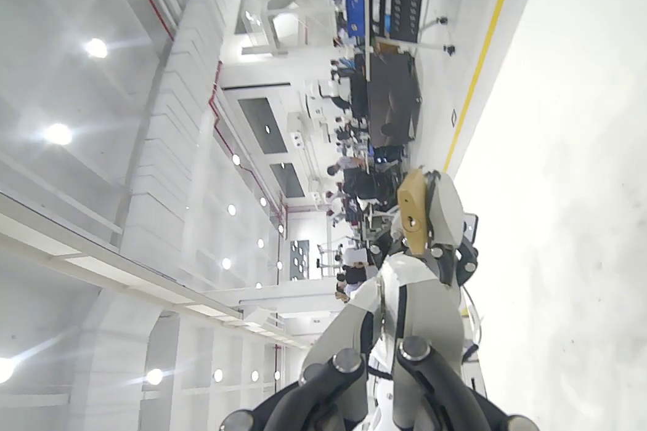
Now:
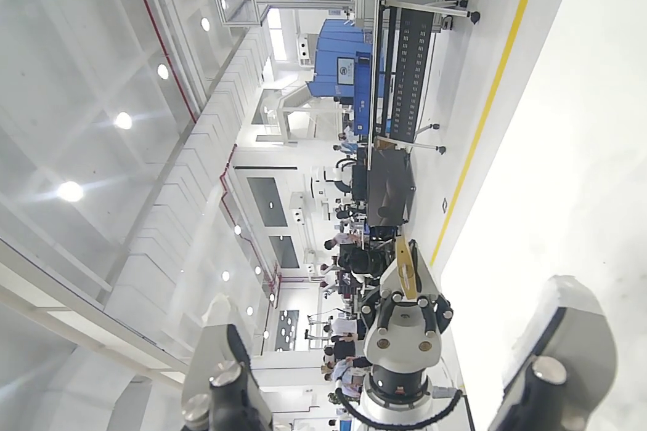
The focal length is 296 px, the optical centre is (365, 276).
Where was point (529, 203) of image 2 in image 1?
[547, 112]
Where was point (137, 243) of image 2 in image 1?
[137, 182]
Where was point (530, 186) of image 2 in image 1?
[549, 90]
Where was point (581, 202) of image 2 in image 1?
[607, 109]
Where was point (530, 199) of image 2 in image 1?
[548, 106]
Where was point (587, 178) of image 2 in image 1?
[616, 78]
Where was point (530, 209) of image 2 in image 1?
[547, 119]
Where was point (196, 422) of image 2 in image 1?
moved
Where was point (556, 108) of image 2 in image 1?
out of view
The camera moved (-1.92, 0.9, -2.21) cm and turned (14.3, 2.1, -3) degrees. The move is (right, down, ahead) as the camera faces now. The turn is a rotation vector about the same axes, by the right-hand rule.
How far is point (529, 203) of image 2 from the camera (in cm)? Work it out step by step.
In image 1: (547, 112)
Lens distortion: small
Corrected for the turn = (547, 112) rotated by (-14.3, -2.1, 3) degrees = (522, 209)
Parallax in x = 522 - 529 = -7 px, too small to triangulate
Depth by eye: about 42.2 cm
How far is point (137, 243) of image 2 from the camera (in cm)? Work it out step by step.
In image 1: (137, 182)
Lens distortion: too large to triangulate
Depth by eye: about 421.9 cm
